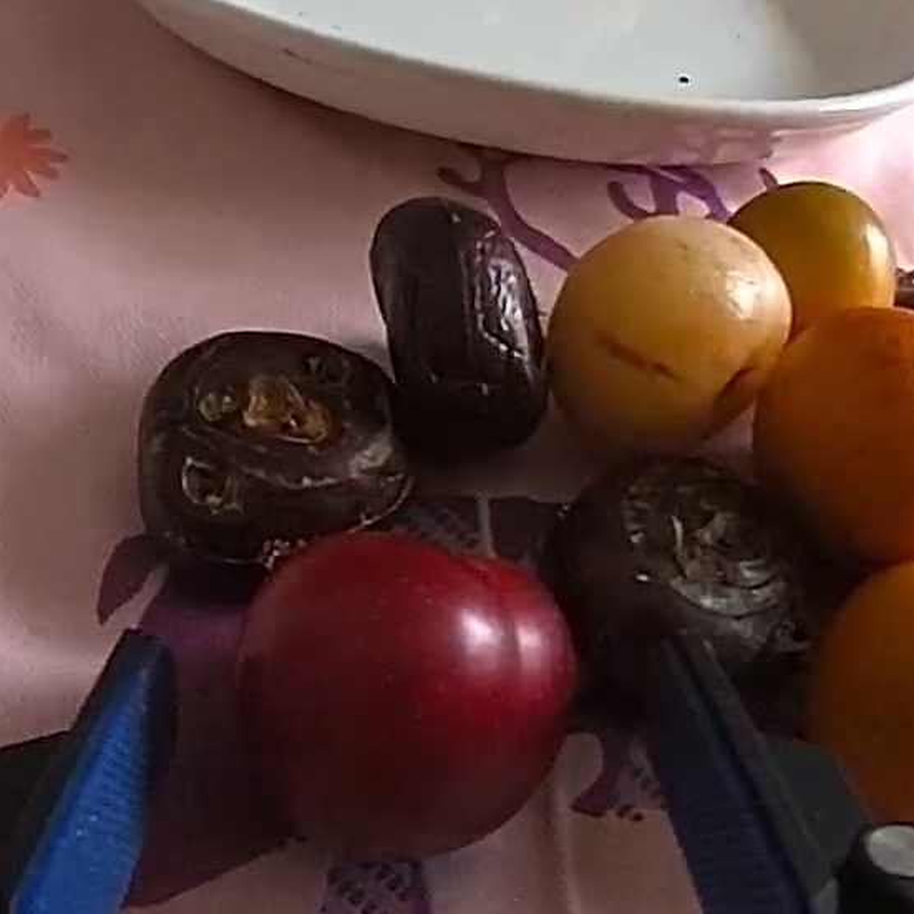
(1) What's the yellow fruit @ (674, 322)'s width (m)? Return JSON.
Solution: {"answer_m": 0.034}
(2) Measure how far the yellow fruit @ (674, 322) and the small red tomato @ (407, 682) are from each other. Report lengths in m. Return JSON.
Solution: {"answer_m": 0.072}
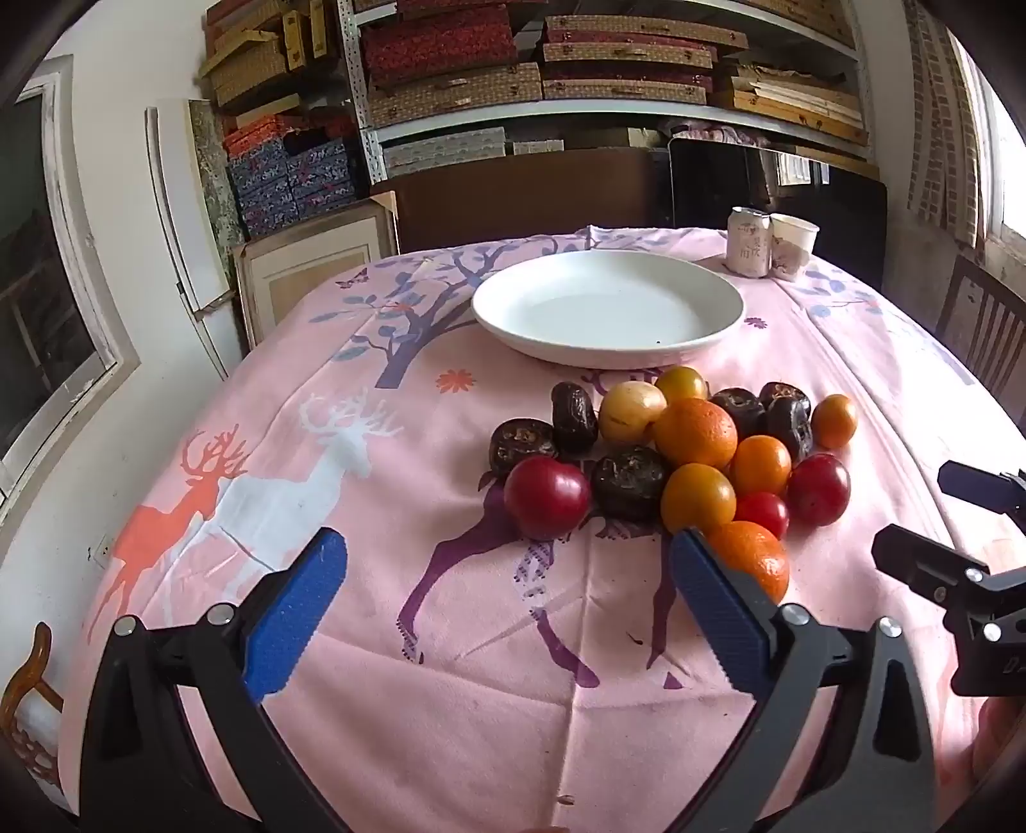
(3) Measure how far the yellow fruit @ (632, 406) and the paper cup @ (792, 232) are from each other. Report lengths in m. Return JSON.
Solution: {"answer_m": 0.418}
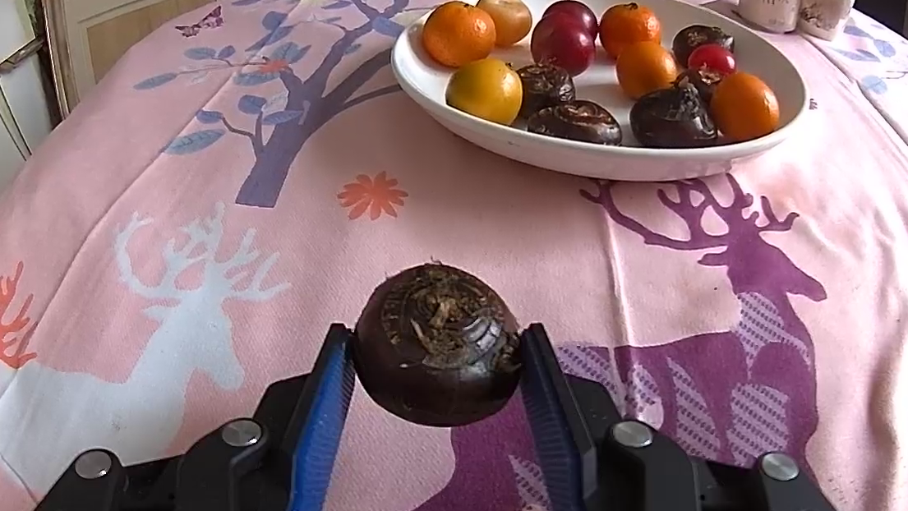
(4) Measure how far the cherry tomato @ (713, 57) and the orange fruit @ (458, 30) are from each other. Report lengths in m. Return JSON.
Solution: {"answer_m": 0.164}
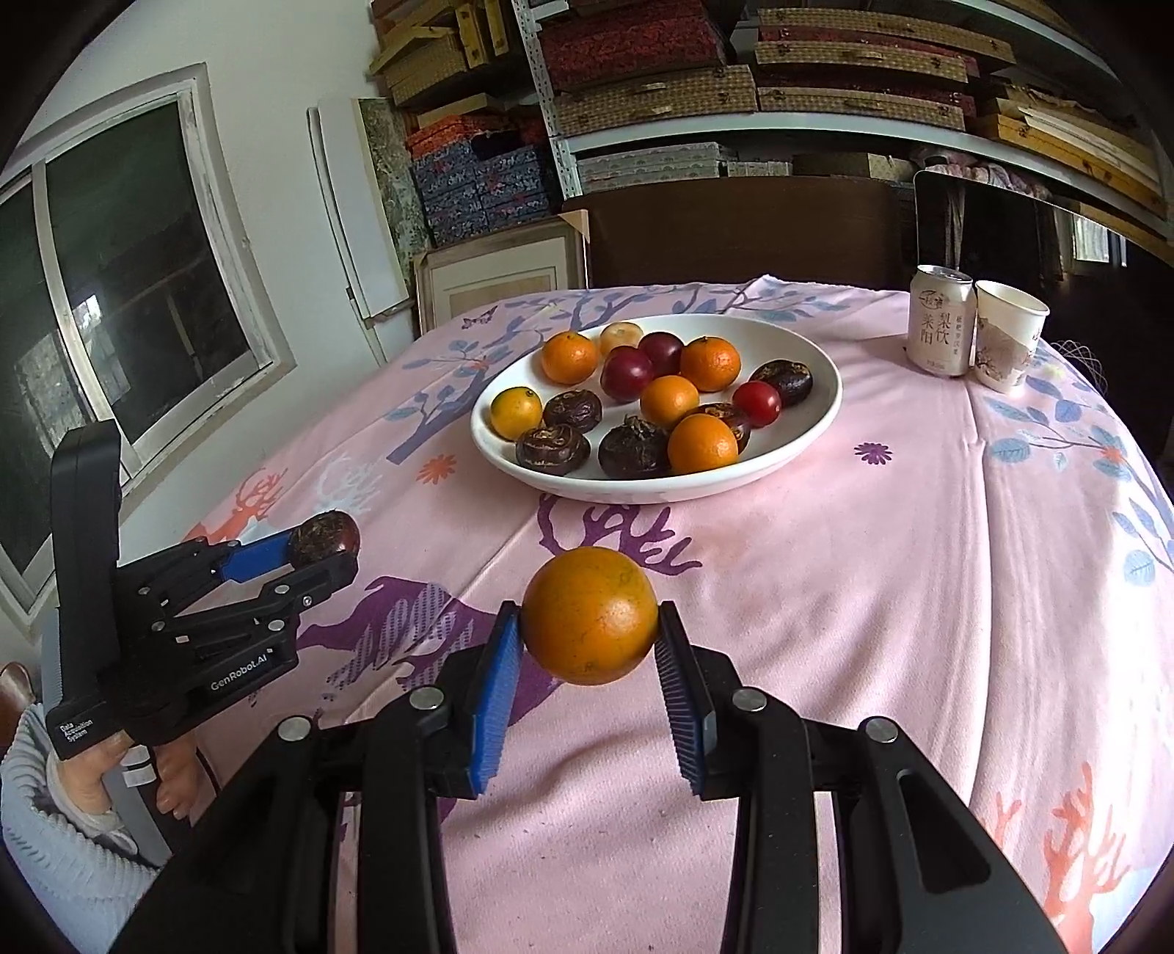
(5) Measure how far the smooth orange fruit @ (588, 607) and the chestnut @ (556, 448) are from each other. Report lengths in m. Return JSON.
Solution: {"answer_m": 0.165}
